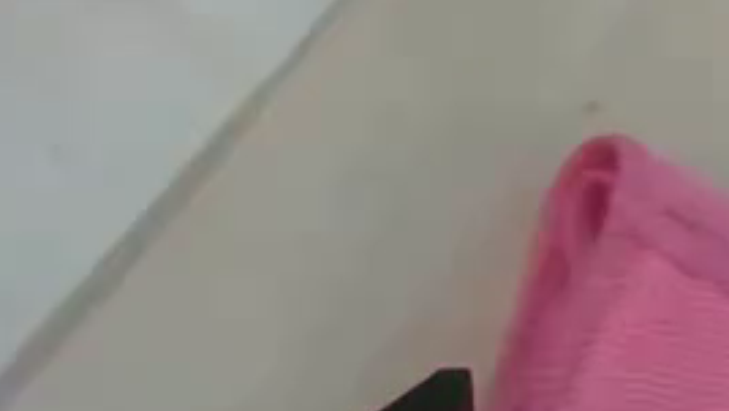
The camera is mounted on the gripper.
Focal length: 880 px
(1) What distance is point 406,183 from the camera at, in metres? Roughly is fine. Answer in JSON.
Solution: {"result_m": 0.15}
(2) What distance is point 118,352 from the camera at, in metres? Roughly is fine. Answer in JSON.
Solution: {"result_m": 0.13}
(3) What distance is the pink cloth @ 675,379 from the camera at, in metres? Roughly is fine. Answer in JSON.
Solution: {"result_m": 0.15}
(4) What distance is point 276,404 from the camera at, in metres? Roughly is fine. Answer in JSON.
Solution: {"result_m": 0.14}
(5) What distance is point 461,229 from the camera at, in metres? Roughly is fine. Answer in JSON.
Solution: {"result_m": 0.15}
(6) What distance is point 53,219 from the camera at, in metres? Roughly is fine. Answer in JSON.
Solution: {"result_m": 0.13}
